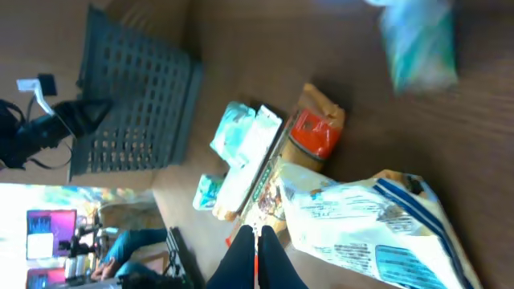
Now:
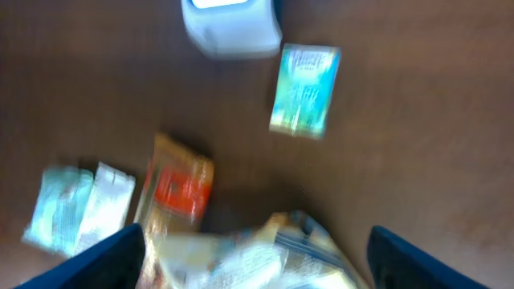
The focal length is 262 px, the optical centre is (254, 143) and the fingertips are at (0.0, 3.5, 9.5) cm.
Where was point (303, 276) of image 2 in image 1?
[394, 229]
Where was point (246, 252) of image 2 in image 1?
[347, 189]
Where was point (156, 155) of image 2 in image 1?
[300, 99]
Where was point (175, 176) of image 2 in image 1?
[310, 117]
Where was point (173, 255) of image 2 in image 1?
[288, 176]
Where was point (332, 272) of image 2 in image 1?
[427, 234]
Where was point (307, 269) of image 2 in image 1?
[401, 224]
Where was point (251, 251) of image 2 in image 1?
[352, 190]
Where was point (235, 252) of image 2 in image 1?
[337, 187]
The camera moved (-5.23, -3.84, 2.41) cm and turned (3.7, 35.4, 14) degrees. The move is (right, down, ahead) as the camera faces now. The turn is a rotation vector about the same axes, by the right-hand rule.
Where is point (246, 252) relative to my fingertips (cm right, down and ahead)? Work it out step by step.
Match in image 1: (347, 189)
Lens distortion: small
Without the rotation = (347, 189) rotated by (-3.7, -35.4, -14) degrees = (192, 202)
Disparity in x = 192 - 246 = -54 px
Pixels from centre = 192 - 254 = -62 px
Depth = (focal length * move right - pixels from centre * move ahead) / disparity = (262 * (-5.23) - (-62) * 2.41) / (-54) = (-1370.26 - (-149.42)) / (-54) = -1220.84 / (-54) = 22.6 cm
Right of the camera = (x - centre x) * depth / focal length = (246 - 254) * 22.6 / 262 = -0.7 cm
Down from the camera = (y - centre y) * depth / focal length = (252 - 143) * 22.6 / 262 = 9.4 cm
From the fingertips = (right, down, depth) - fingertips = (-0.7, 9.4, 22.6) - (0.0, 3.5, 9.5) = (-0.7, 5.9, 13.1) cm
Between the fingers? no
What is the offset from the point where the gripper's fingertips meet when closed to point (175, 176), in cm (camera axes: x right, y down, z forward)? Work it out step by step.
Match in image 1: (310, 117)
Lens distortion: small
Without the rotation = (310, 117) rotated by (-3.7, -35.4, -14) degrees = (136, 141)
Disparity in x = 136 - 175 = -39 px
Pixels from centre = 136 - 254 = -118 px
Depth = (focal length * move right - pixels from centre * move ahead) / disparity = (262 * (-5.23) - (-118) * 2.41) / (-39) = (-1370.26 - (-284.38)) / (-39) = -1085.88 / (-39) = 27.8 cm
Right of the camera = (x - centre x) * depth / focal length = (175 - 254) * 27.8 / 262 = -8.4 cm
Down from the camera = (y - centre y) * depth / focal length = (176 - 143) * 27.8 / 262 = 3.5 cm
From the fingertips = (right, down, depth) - fingertips = (-8.4, 3.5, 27.8) - (0.0, 3.5, 9.5) = (-8.4, 0.0, 18.3) cm
Between the fingers? no
